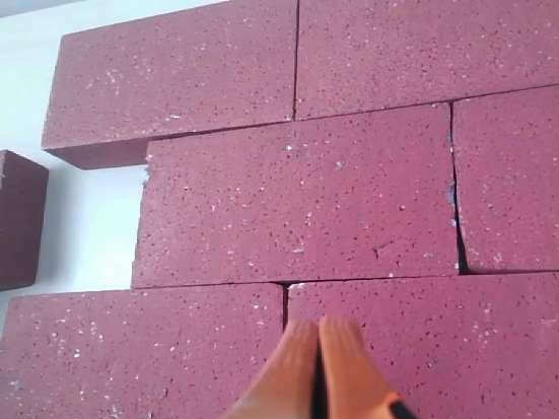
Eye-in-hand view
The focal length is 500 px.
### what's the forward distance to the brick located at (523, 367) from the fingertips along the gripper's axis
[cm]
13.2

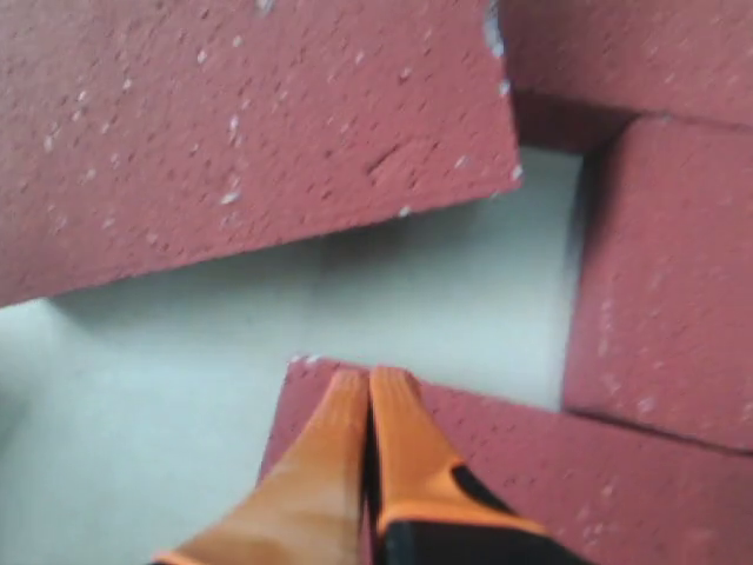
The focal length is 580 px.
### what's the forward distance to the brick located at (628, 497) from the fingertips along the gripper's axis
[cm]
6.1

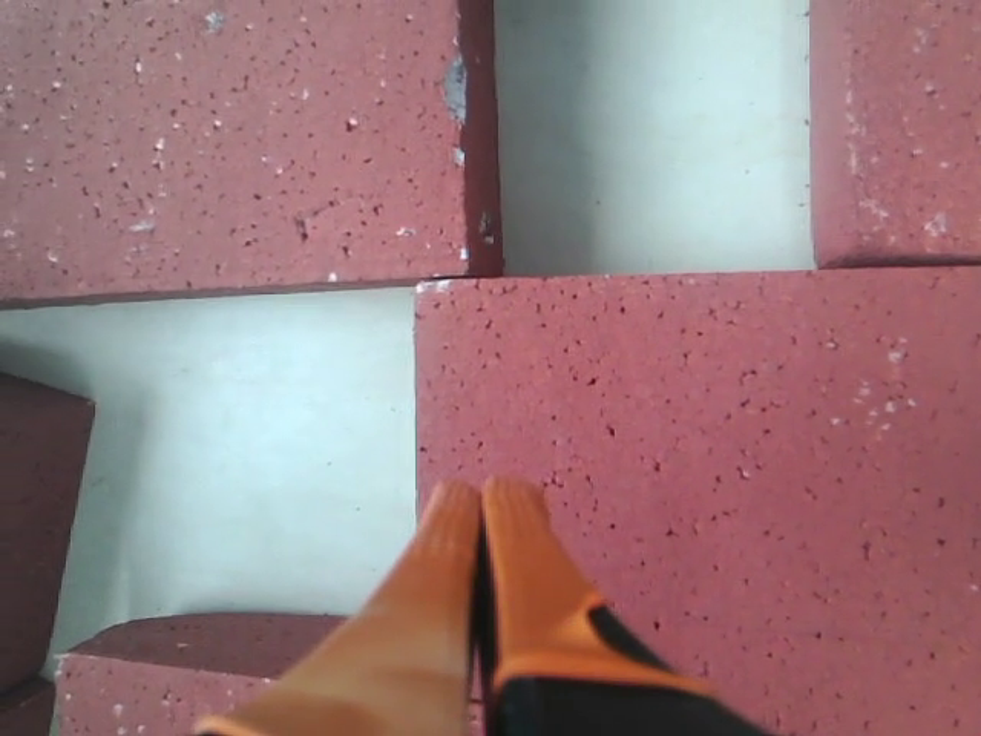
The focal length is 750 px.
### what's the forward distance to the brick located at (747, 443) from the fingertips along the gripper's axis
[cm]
7.0

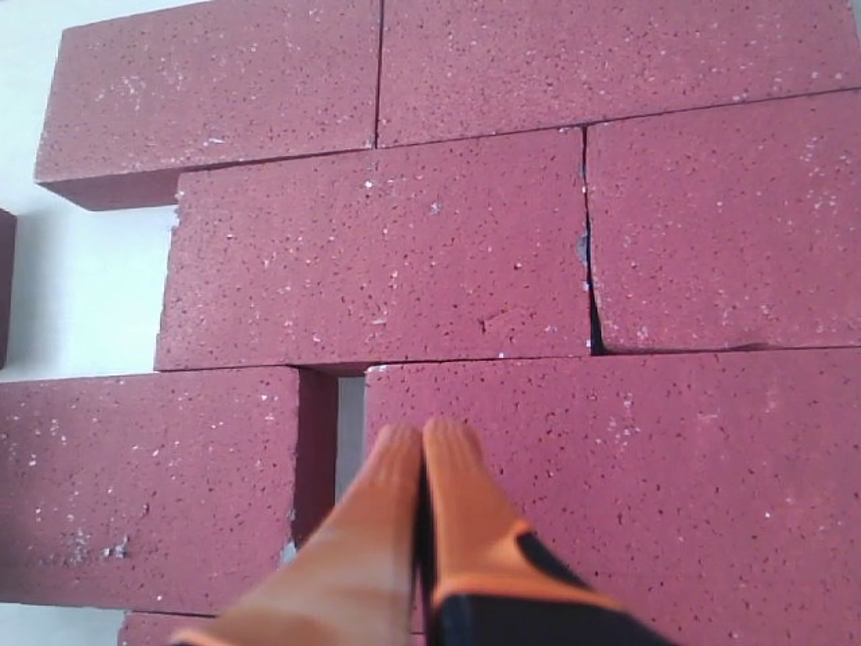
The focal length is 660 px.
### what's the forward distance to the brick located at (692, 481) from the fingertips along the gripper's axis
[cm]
13.2

